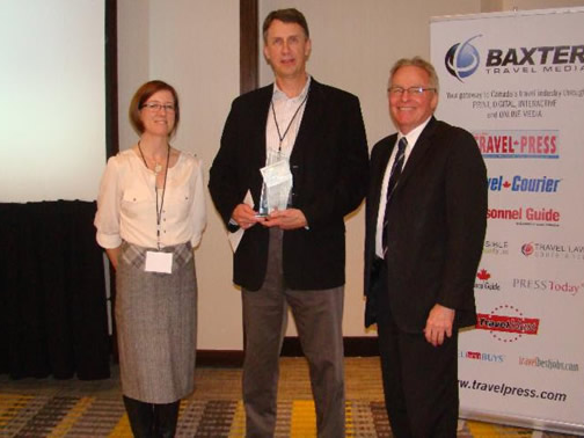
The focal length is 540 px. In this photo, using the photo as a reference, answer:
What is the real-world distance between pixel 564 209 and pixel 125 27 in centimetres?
272

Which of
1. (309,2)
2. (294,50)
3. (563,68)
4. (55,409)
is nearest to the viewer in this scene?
(294,50)

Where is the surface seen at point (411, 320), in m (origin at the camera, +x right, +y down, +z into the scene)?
(0.40, 0.34, 1.80)

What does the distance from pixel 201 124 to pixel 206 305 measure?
118 cm

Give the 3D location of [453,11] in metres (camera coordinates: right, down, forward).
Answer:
(1.08, -1.39, 3.61)

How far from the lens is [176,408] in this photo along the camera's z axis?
88.4 inches

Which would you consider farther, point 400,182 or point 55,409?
point 55,409

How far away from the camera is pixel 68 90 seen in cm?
324

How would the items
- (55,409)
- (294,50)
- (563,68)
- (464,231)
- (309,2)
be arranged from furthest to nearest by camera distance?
(309,2), (55,409), (563,68), (294,50), (464,231)

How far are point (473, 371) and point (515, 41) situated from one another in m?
1.60

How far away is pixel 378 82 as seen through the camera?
3.66 meters

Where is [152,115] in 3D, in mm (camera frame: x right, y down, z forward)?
(-539, -400, 2093)

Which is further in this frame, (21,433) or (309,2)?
(309,2)

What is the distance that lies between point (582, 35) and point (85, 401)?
10.3 feet

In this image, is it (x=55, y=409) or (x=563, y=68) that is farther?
(x=55, y=409)

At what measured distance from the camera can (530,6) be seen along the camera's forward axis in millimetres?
3086

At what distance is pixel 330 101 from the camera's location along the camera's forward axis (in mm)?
2108

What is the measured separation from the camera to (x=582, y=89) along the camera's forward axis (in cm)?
241

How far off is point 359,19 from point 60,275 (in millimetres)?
2492

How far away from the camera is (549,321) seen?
254 cm

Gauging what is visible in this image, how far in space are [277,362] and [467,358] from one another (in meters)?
1.08

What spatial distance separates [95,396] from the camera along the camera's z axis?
3.11 m

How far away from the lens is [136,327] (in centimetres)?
212
